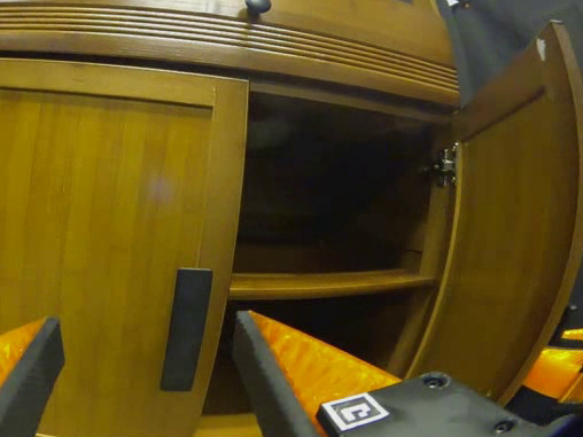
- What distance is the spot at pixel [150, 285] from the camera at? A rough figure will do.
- about 32 centimeters
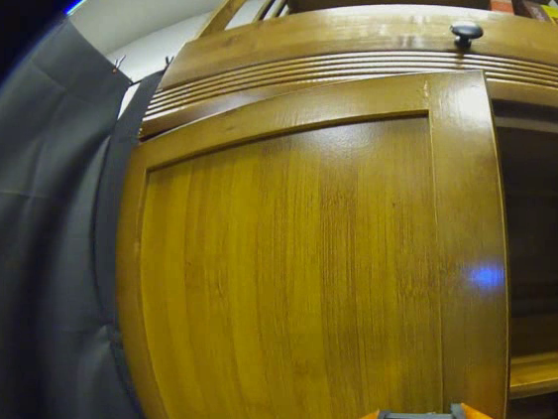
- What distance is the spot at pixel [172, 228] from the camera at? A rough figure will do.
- about 24 centimeters
